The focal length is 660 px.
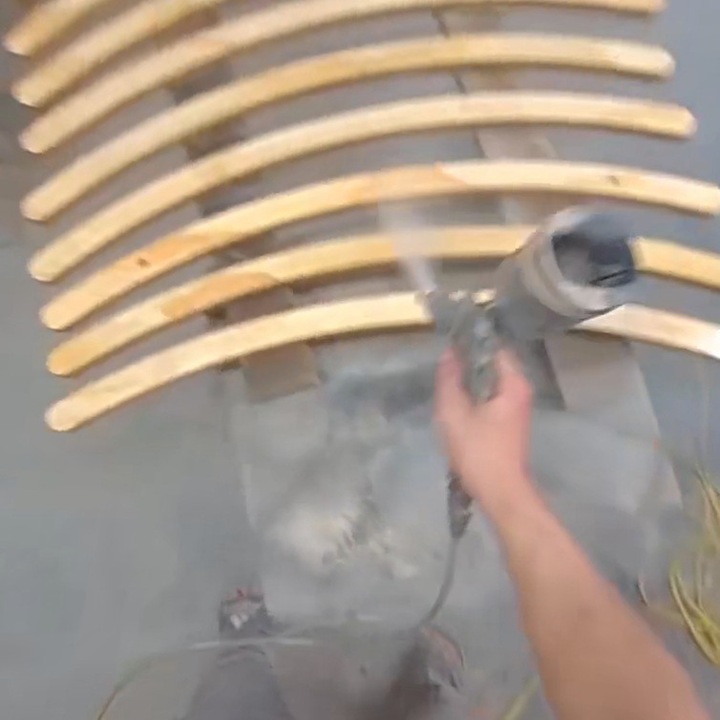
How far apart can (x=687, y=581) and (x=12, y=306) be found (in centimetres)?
164.9

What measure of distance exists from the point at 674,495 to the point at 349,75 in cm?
73.8

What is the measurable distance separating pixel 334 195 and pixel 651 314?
45.5cm

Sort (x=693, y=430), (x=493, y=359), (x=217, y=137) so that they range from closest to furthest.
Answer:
1. (x=493, y=359)
2. (x=217, y=137)
3. (x=693, y=430)

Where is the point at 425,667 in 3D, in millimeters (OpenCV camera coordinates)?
(129, 606, 1305)

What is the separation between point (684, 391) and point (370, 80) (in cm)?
92.5

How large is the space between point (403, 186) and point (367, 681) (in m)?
0.93

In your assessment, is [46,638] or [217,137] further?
[46,638]

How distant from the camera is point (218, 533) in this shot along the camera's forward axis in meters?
1.56

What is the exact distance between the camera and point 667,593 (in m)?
1.34

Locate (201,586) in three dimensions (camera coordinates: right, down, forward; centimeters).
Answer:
(-36.6, 52.5, 153.7)

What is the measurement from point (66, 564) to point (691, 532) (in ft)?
4.43

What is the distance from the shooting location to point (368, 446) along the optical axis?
88.9cm

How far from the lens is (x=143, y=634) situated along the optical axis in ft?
4.89

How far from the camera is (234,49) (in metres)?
1.00

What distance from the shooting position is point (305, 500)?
0.87 m

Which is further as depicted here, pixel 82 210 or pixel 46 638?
pixel 46 638

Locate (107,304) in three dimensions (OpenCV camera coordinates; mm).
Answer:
(-328, -73, 862)

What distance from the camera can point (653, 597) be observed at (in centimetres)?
134.6

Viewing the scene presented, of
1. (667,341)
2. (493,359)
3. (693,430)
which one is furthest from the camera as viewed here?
(693,430)

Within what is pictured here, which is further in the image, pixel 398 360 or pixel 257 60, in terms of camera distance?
pixel 257 60

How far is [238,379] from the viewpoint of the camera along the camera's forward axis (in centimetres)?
86.5

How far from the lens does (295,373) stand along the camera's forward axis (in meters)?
0.87
